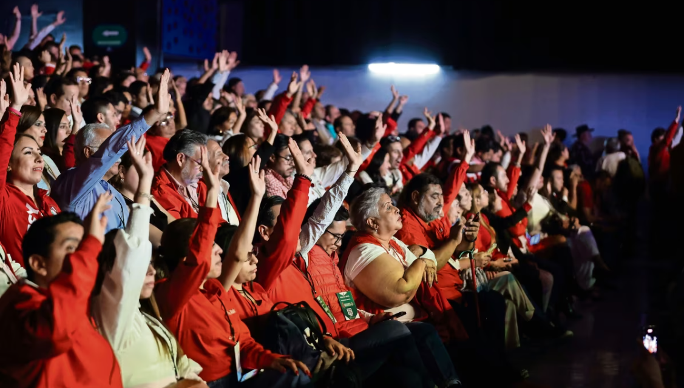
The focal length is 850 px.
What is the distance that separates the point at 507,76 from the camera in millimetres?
12195

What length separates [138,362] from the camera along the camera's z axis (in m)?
2.73

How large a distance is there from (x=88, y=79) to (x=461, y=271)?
10.5 ft

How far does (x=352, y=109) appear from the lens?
12336 mm

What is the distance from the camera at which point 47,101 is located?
545 centimetres

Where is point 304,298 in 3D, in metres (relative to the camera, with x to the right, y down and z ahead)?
(-0.16, 0.46, 3.72)

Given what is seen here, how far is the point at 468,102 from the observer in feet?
40.2

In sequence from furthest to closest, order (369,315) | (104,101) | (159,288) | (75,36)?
(75,36) > (104,101) > (369,315) > (159,288)

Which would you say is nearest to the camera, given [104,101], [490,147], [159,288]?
[159,288]

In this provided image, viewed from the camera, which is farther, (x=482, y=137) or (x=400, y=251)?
(x=482, y=137)

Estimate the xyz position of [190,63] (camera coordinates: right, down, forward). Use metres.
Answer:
(-2.09, -1.80, 11.81)

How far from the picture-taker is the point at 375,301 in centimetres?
418

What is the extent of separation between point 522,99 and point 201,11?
15.3 feet

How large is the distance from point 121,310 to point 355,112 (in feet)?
22.8

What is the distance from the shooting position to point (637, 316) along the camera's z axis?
21.9 ft

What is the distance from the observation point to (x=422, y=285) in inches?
177

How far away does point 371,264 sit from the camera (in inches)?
163

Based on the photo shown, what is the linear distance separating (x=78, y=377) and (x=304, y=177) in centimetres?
149

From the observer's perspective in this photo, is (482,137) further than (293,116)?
Yes

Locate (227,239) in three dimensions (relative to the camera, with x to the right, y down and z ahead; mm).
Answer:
(-453, 179, 3377)

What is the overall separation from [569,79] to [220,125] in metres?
7.49

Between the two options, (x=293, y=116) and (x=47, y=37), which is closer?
(x=293, y=116)

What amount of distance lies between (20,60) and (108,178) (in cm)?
253
